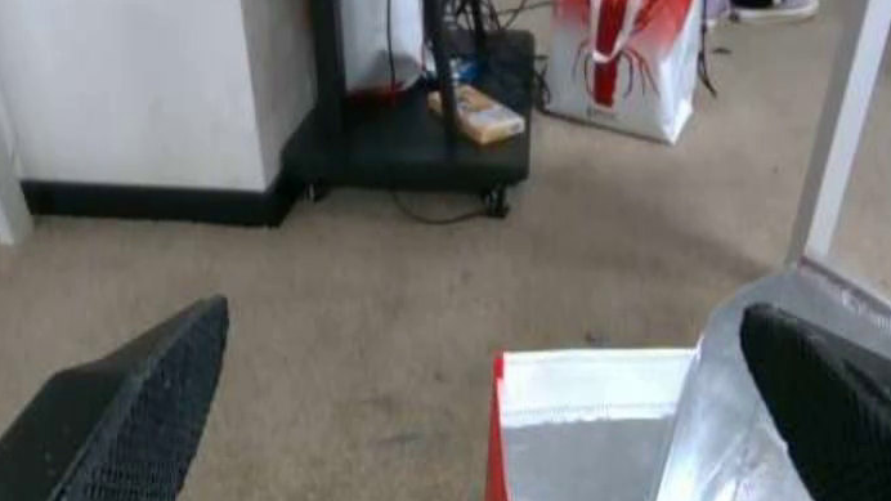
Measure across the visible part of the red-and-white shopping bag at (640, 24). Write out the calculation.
True size ~ 28.6 cm
Edge pixels: (552, 15), (701, 31)
Apparent size = sqrt((701 - 552)**2 + (31 - 15)**2) = 150 px
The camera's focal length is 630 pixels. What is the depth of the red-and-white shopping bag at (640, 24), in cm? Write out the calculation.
Distance = focal length * true size / apparent size = 630 * 28.6 / 150 = 120.1 cm
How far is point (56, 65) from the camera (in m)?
0.954
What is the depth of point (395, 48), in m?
1.085
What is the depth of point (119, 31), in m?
0.917
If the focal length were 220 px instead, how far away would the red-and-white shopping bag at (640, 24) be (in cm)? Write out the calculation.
Distance = focal length * true size / apparent size = 220 * 28.6 / 150 = 41.9 cm
